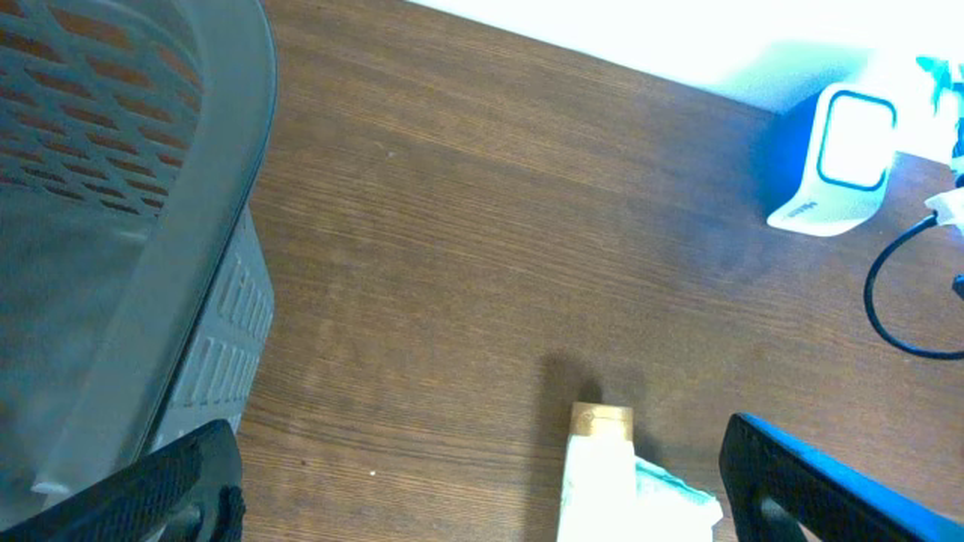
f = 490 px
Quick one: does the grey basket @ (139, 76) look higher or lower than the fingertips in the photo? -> The grey basket @ (139, 76) is higher in the photo.
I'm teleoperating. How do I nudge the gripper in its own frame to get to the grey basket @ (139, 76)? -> In the end effector's own frame, reaching the grey basket @ (139, 76) takes a move of 14.4cm left, 5.7cm up and 14.7cm forward.
